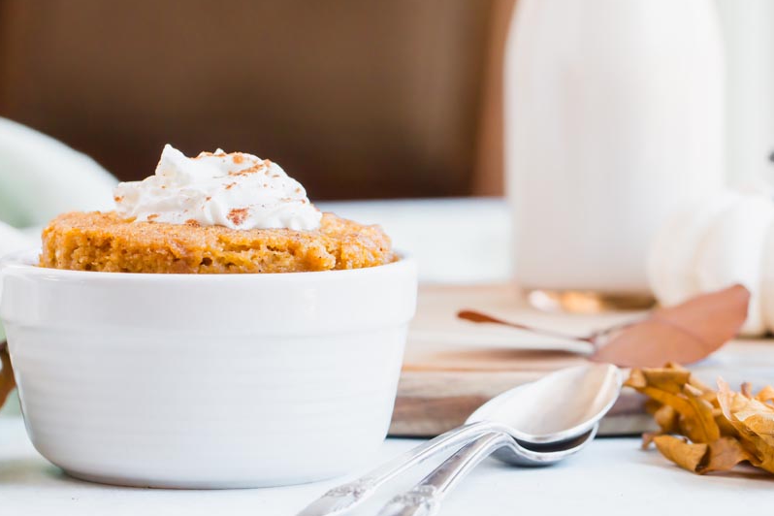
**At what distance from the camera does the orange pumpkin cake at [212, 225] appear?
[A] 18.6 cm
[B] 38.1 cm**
[B] 38.1 cm

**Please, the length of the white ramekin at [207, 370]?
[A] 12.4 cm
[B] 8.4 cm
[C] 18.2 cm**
[B] 8.4 cm

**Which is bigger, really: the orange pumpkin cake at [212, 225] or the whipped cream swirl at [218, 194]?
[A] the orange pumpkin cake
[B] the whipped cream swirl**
[A] the orange pumpkin cake

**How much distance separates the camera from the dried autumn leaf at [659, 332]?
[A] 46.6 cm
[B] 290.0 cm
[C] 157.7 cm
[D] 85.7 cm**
[A] 46.6 cm

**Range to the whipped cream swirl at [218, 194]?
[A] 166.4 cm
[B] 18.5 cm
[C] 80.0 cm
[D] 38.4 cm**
[D] 38.4 cm

